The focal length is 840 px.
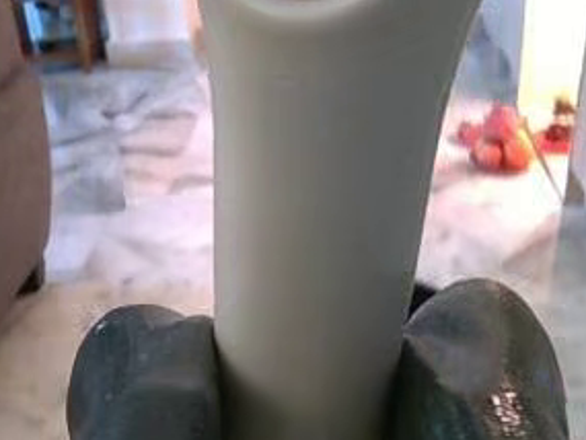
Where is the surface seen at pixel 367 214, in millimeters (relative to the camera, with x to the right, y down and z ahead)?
(7, 0, 78)

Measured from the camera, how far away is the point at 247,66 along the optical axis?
0.230 feet

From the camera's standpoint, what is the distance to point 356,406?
0.285 ft

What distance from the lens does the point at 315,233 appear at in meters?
0.08

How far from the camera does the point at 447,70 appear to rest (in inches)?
2.95

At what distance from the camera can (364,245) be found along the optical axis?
79 mm

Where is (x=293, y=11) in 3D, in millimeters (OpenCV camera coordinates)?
(0, -16, 67)

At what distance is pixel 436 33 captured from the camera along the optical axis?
0.07m

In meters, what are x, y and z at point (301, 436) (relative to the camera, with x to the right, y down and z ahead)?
(0.001, 0.023, 0.088)

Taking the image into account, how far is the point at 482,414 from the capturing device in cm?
7.5

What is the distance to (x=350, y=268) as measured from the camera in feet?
0.26

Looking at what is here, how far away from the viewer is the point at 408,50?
68 millimetres

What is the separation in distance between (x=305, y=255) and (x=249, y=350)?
0.01 m
